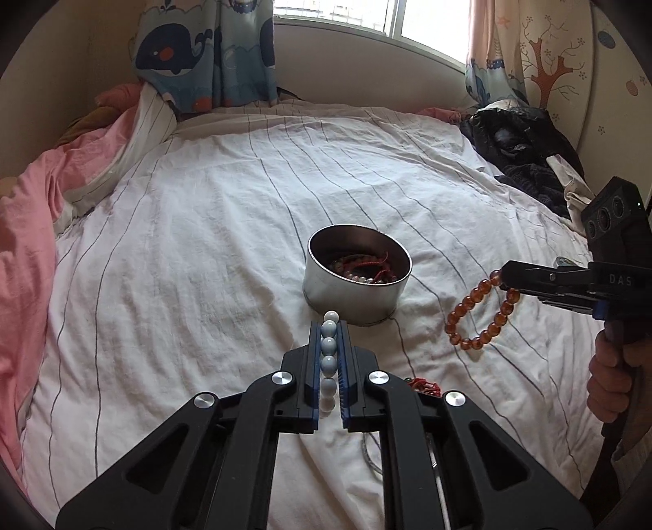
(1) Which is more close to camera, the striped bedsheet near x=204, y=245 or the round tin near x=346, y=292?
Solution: round tin
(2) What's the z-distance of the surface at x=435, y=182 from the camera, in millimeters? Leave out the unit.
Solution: 527
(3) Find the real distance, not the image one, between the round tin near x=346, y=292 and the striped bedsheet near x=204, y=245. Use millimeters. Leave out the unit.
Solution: 159
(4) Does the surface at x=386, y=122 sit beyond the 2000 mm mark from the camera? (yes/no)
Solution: No
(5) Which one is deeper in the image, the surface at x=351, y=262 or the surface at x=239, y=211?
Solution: surface at x=239, y=211
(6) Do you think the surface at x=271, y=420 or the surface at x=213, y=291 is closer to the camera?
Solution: surface at x=271, y=420
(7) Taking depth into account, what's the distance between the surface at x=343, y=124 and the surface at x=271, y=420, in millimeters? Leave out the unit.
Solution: 813
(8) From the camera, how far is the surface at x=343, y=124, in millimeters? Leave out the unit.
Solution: 704
